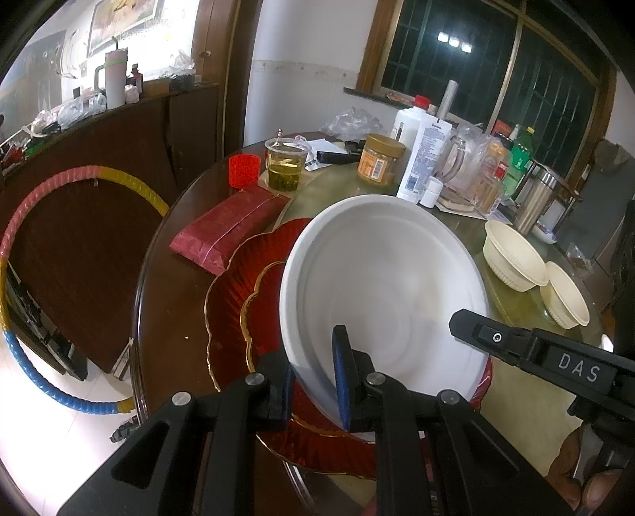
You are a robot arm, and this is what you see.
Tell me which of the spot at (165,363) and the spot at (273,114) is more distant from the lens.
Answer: spot at (273,114)
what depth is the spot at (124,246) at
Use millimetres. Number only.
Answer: 734
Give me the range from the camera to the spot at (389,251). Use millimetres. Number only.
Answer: 149
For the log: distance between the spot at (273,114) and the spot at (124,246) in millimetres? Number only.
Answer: 1345
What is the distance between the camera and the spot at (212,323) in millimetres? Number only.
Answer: 128
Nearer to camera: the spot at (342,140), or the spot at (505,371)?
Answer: spot at (505,371)
